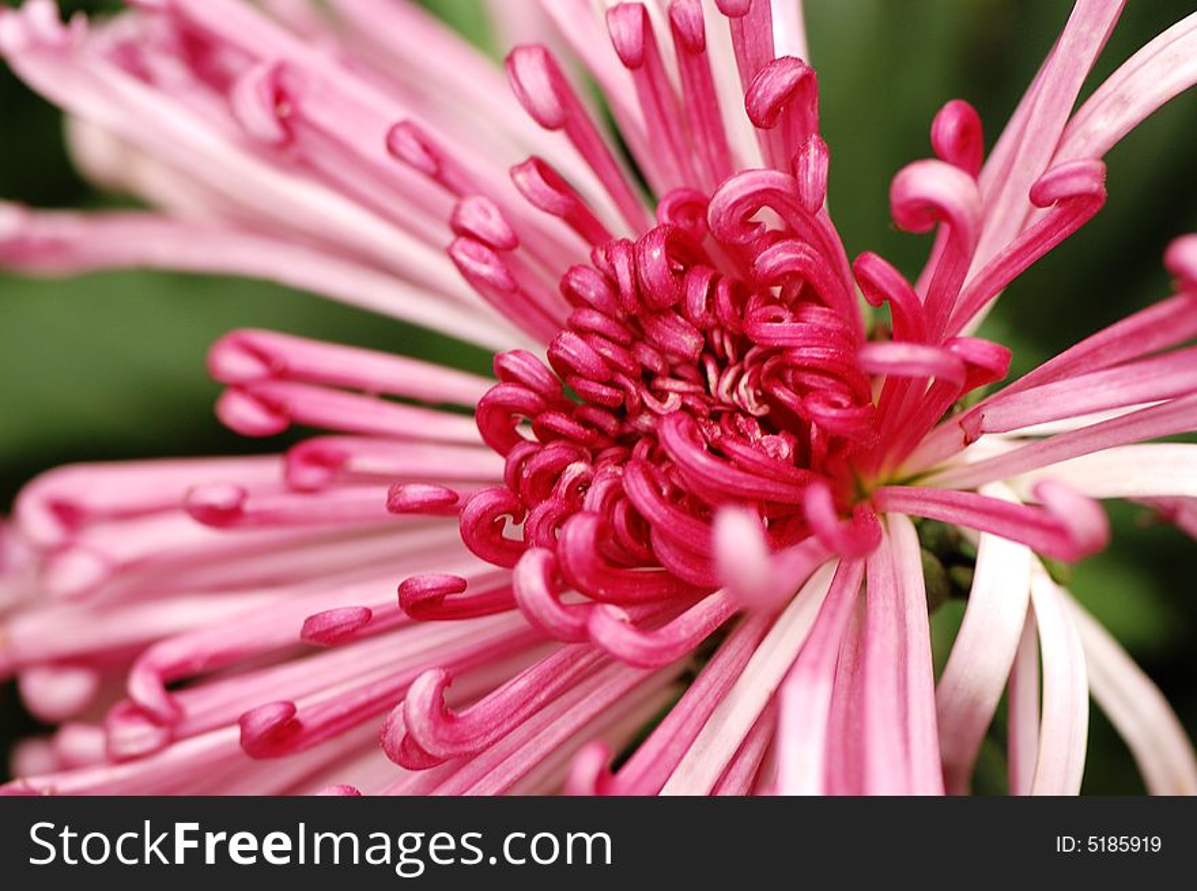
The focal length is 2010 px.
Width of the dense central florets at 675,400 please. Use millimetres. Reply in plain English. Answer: roughly 29 millimeters
